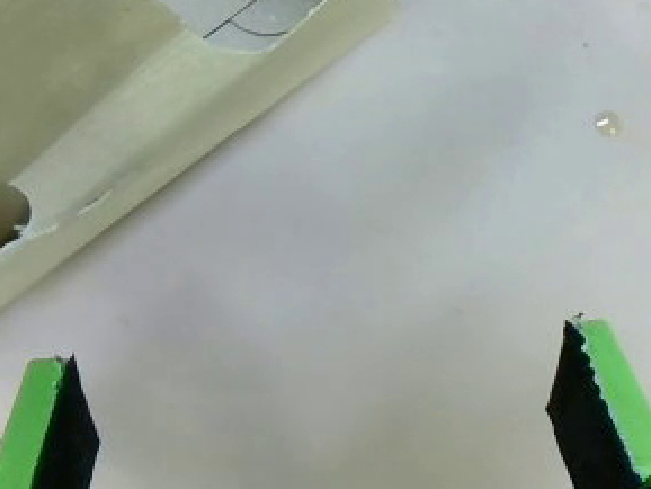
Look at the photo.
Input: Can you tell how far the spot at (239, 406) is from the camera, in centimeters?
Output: 24.5
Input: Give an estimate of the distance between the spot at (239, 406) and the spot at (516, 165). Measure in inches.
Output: 4.3
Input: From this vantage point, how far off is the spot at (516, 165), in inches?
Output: 9.3
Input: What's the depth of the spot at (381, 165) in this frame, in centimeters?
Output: 23.8
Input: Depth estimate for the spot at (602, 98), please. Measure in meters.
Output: 0.232
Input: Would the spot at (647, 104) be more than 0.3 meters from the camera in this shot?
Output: No
